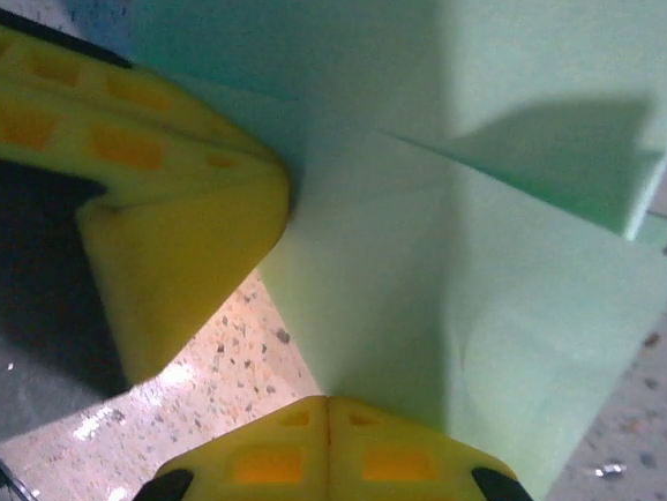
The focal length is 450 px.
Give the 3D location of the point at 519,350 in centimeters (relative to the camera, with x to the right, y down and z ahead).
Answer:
(2.8, 1.5, 6.9)

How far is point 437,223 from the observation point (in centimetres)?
7.0

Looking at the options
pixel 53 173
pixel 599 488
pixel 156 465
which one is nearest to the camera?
pixel 53 173

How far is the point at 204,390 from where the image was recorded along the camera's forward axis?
12.3 cm

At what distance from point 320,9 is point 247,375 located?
0.266 ft

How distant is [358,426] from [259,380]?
0.04 meters

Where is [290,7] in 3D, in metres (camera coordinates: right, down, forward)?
(-0.007, -0.041, 0.075)

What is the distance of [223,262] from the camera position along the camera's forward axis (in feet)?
0.23

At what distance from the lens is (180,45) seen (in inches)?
3.59

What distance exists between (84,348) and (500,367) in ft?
0.20

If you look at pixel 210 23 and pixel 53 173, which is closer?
pixel 53 173

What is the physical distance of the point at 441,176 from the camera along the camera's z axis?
0.224ft

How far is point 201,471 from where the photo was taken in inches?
2.47

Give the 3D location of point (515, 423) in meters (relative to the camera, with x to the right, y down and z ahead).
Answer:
(0.029, 0.028, 0.073)

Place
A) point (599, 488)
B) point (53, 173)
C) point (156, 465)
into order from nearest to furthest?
1. point (53, 173)
2. point (599, 488)
3. point (156, 465)

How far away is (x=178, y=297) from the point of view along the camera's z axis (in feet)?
0.21

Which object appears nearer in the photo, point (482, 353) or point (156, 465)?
point (482, 353)

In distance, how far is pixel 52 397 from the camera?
0.209 feet

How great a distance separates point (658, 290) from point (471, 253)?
2.4 centimetres

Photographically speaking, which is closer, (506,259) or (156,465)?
(506,259)

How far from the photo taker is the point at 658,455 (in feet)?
0.21

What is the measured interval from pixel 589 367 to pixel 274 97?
0.07 meters

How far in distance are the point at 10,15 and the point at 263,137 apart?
47 mm
